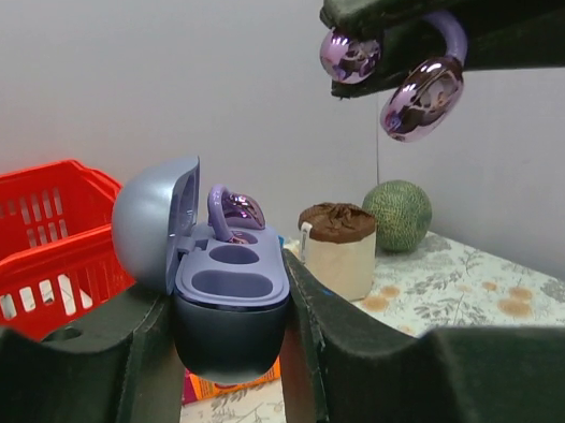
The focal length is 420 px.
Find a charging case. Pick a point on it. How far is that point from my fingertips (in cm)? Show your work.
Where the fingertips would meet: at (233, 255), depth ≈ 14.9 cm
Charging case: at (158, 224), depth ≈ 8.8 cm
Forward = object depth - fingertip depth = 8.8 - 14.9 = -6.1 cm
Right of the fingertips ≈ -1.5 cm
Down from the fingertips ≈ -1.4 cm
Total distance = √(forward² + right² + down²) = √((-6.1)² + (-1.5)² + (-1.4)²) = 6.4 cm
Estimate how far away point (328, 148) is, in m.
0.845
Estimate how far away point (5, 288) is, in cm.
32.7
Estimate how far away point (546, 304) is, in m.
0.565
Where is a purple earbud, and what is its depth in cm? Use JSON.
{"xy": [230, 210], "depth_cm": 13.1}
